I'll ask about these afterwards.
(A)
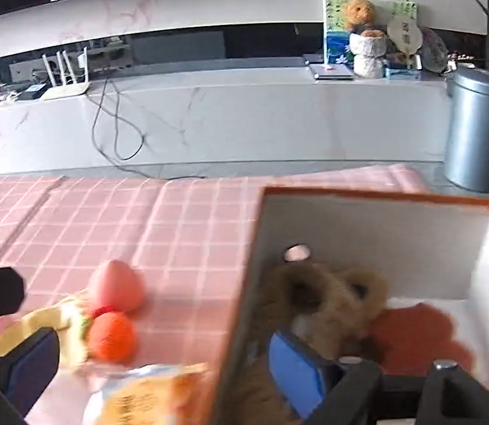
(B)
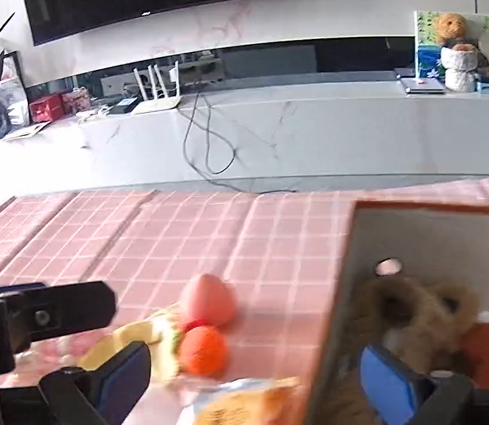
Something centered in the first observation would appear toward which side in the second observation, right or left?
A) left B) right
B) right

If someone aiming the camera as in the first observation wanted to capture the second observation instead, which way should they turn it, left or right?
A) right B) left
B) left

